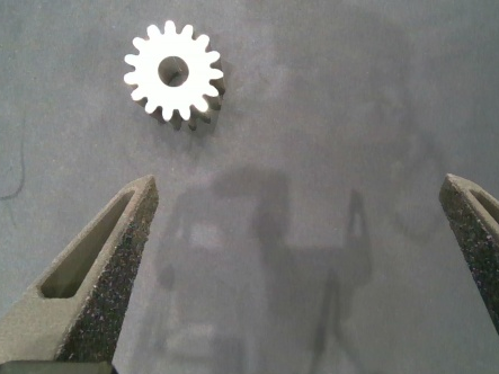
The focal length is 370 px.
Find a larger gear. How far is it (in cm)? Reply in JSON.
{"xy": [174, 58], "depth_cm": 19.1}
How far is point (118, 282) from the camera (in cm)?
9.3
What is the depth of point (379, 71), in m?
0.228
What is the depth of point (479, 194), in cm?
10.9
